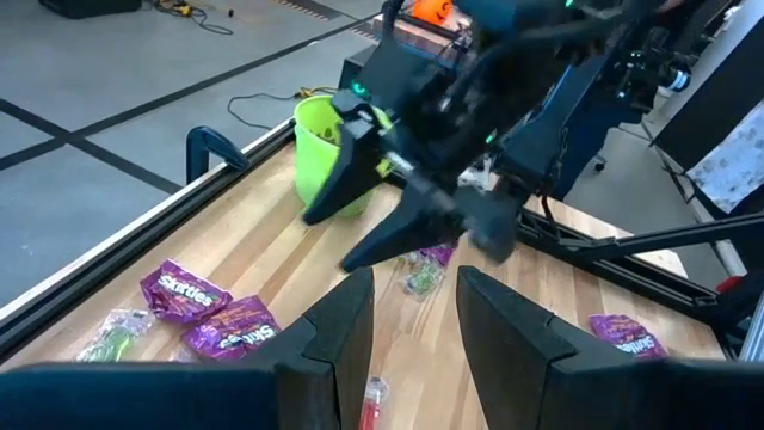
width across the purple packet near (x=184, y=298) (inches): 3
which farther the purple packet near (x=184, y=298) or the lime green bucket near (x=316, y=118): lime green bucket
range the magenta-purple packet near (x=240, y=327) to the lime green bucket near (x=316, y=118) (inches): 12
